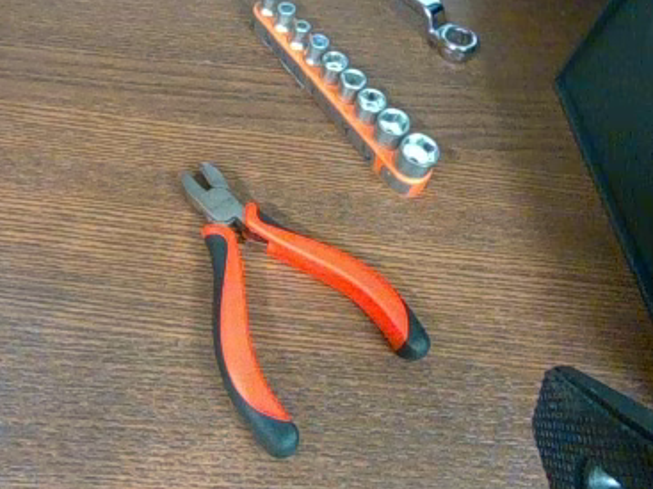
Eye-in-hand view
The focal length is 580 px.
Query: Is the gripper pointing at the socket strip @ x=399, y=152 tightly enough, meaning within 2.3cm? Yes or no?
Result: No.
Query: Which way, up or down in the wrist camera picture, should the jaws move so they point straight at the silver wrench @ x=454, y=41?
Result: up
Query: In gripper-forward terms, how far away is the silver wrench @ x=454, y=41 from the tips? Answer in cm. A rough figure will do. Number only.
Result: 22
Query: Before grasping the pliers @ x=237, y=221, does the gripper need to go left? Yes or no?
Result: Yes.
